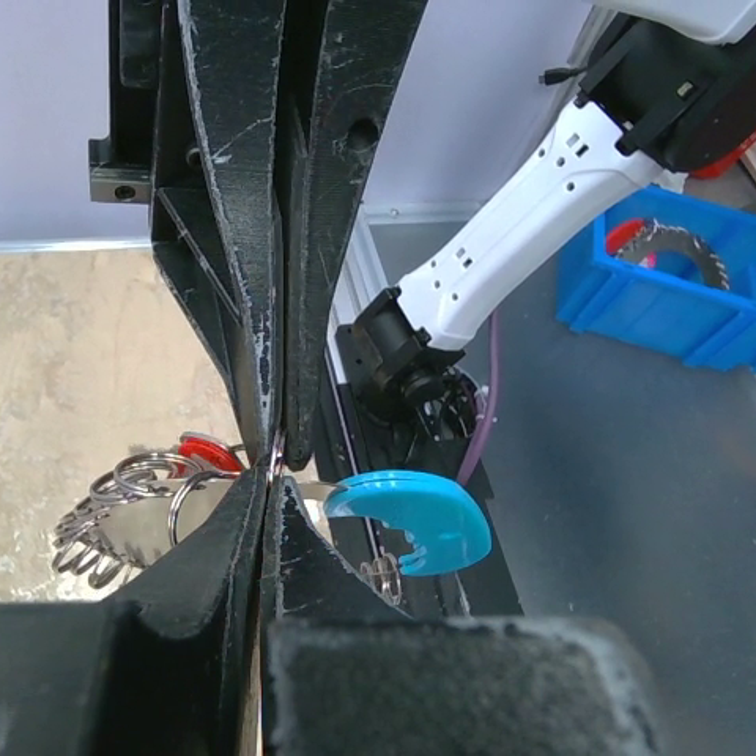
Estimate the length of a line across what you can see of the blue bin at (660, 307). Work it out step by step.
Physical span ~ 18.0 cm
Edges: (656, 350), (698, 201)
Span in the image = sqrt((698 - 656)**2 + (350 - 201)**2) = 155 px
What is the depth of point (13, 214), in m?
0.70
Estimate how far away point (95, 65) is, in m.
0.57
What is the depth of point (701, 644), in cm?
54.1
